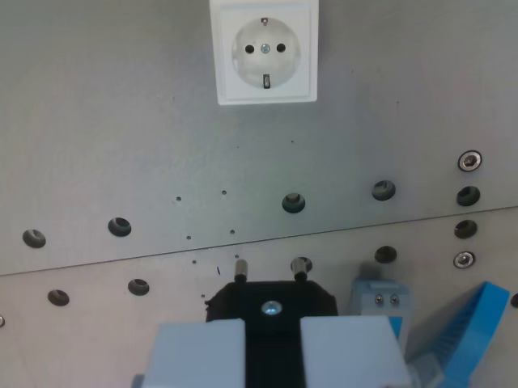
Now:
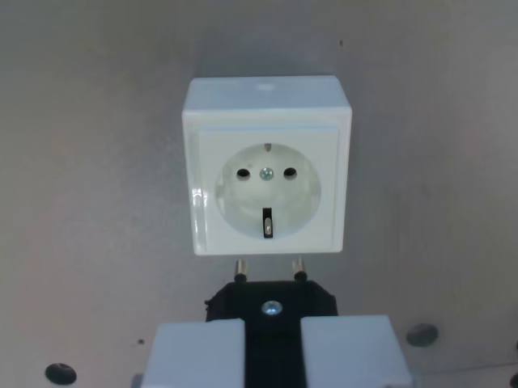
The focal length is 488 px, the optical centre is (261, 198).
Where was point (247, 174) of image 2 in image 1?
[252, 49]
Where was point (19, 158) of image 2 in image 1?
[95, 53]
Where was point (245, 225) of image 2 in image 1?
[252, 83]
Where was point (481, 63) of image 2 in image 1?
out of view
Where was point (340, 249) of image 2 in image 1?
[315, 99]
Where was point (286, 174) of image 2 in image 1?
[279, 49]
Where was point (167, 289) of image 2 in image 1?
[197, 156]
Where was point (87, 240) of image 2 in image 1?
[141, 116]
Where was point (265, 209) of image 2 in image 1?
[264, 75]
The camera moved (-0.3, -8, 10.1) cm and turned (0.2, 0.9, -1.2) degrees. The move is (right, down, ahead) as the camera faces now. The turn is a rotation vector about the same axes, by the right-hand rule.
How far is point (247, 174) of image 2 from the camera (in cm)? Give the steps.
In image 1: (252, 49)
Lens distortion: small
Without the rotation = (252, 49) rotated by (-0.2, -0.9, 1.2) degrees = (247, 51)
Disparity in y = 51 - 174 = -123 px
Pixels from centre = 51 - 198 = -147 px
Depth = (focal length × move down - pixels from centre × move ahead) / disparity = (488 × (-8) - (-147) × 10.1) / (-123) = (-3904 - (-1484.7)) / (-123) = -2419.3 / (-123) = 19.7 cm
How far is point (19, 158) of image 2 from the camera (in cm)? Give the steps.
In image 1: (95, 53)
Lens distortion: small
Without the rotation = (95, 53) rotated by (-0.2, -0.9, 1.2) degrees = (90, 51)
Disparity in y = 51 - 158 = -107 px
Pixels from centre = 51 - 198 = -147 px
Depth = (focal length × move down - pixels from centre × move ahead) / disparity = (488 × (-8) - (-147) × 10.1) / (-107) = (-3904 - (-1484.7)) / (-107) = -2419.3 / (-107) = 22.6 cm
